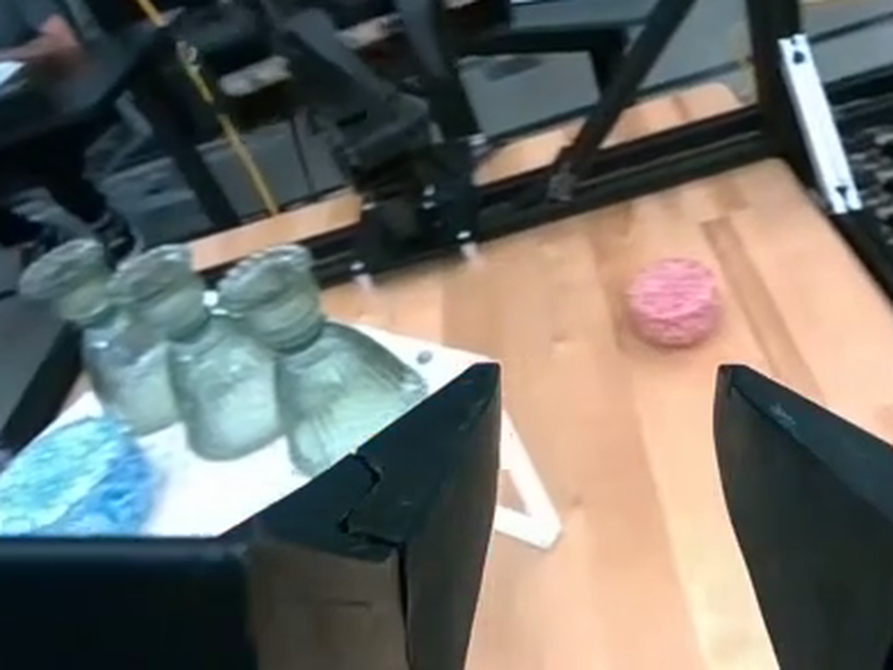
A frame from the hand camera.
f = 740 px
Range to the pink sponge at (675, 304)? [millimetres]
519 mm.
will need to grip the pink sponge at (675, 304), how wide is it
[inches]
2.4 in.
